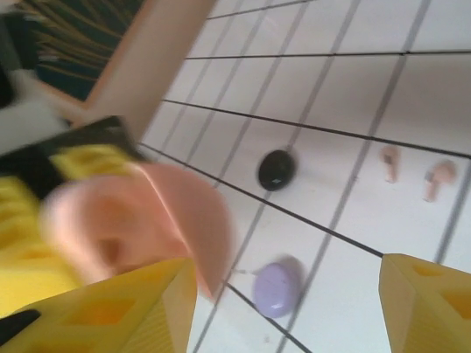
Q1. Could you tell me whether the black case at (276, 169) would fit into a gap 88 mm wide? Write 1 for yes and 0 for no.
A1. 1

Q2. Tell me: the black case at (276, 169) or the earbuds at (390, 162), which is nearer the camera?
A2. The earbuds

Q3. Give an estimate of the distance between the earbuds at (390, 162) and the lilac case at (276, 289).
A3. 159 mm

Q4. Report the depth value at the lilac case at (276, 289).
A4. 324 mm

